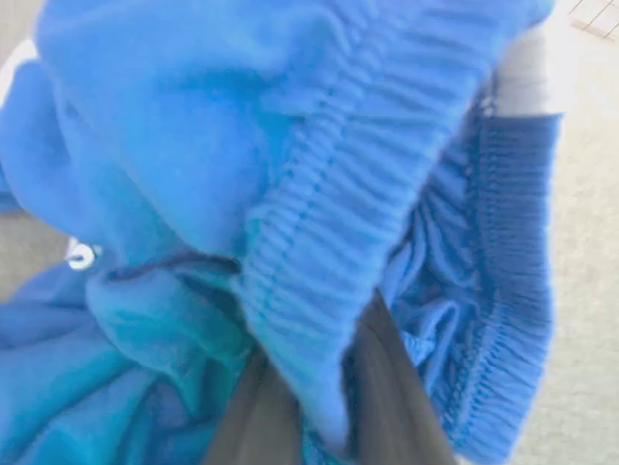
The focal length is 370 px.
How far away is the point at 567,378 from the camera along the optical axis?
147 millimetres

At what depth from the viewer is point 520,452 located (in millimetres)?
135

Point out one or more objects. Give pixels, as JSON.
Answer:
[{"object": "ribbed elastic waistband", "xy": [346, 196]}]

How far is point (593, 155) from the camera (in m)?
0.198

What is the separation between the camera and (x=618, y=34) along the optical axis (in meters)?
0.621

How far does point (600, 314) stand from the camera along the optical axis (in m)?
0.160

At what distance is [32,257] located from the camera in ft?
0.473

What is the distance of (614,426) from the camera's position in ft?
0.469

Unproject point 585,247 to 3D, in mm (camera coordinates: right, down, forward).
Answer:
(133, 7, 172)

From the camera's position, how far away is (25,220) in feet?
0.492

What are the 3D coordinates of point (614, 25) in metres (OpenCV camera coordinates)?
(0.541, -0.366, 0.610)
